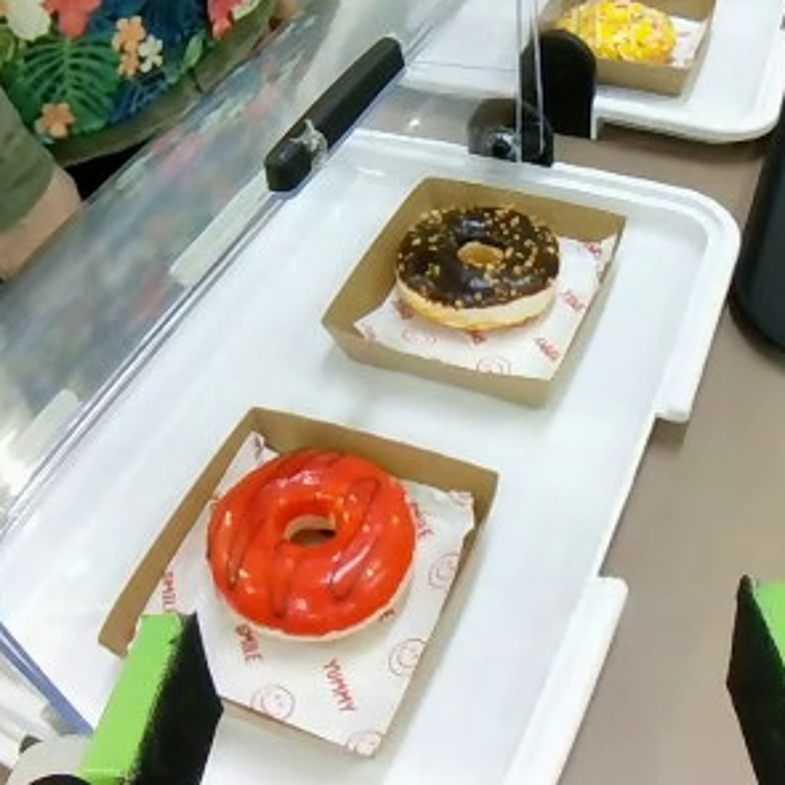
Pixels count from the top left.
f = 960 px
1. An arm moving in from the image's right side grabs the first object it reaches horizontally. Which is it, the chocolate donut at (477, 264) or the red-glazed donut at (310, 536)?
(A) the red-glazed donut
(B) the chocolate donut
B
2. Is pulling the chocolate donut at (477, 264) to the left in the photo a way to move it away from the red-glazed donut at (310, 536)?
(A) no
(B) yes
A
